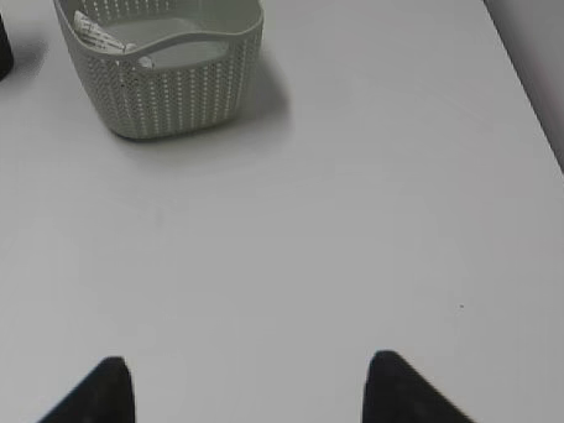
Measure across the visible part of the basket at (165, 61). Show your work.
True size ≈ 13.4 cm
Edges: (76, 70), (251, 70)
Apparent size = 251 - 76 = 175 px
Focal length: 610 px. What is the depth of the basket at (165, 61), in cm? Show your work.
Distance from the camera = focal length × true size / apparent size = 610 × 13.4 / 175 = 46.7 cm
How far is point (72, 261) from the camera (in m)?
0.420
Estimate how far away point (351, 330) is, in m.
0.392
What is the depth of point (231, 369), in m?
0.373
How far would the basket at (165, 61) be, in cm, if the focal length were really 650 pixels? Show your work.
Distance from the camera = focal length × true size / apparent size = 650 × 13.4 / 175 = 49.8 cm
